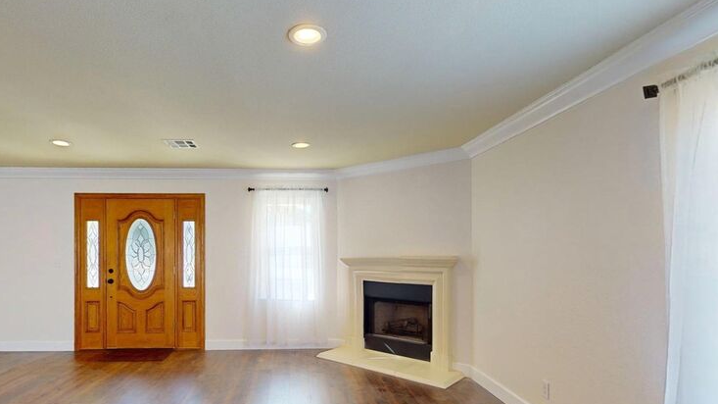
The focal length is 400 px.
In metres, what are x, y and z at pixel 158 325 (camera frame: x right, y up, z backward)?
(-2.76, -1.68, -4.88)

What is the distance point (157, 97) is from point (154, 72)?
0.42 metres

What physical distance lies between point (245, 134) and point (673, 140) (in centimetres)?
292

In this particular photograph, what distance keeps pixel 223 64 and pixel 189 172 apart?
3232 millimetres

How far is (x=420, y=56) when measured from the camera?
2334 mm

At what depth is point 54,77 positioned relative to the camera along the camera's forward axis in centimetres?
225

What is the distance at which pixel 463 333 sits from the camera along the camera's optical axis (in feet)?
14.0

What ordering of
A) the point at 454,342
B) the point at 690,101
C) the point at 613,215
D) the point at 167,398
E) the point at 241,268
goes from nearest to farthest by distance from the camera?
the point at 690,101 < the point at 613,215 < the point at 167,398 < the point at 454,342 < the point at 241,268

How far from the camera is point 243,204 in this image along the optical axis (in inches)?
206

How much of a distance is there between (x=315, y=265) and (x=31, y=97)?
11.5 feet

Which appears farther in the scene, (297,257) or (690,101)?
(297,257)

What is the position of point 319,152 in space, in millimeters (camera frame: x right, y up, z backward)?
(-492, 496, -4378)

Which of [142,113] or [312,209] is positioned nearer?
[142,113]

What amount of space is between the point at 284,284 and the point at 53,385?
275cm

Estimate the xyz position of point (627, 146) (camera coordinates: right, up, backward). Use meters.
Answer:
(1.42, 0.27, -2.47)

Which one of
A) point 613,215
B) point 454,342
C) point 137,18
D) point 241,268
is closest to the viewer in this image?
point 137,18

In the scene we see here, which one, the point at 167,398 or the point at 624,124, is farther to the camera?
the point at 167,398

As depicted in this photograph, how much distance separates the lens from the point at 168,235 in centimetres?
502

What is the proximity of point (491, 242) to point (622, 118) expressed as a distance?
5.46 ft

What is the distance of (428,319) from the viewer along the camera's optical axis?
15.0 feet

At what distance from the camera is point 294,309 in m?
5.11

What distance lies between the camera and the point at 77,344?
180 inches

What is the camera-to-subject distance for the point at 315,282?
517cm
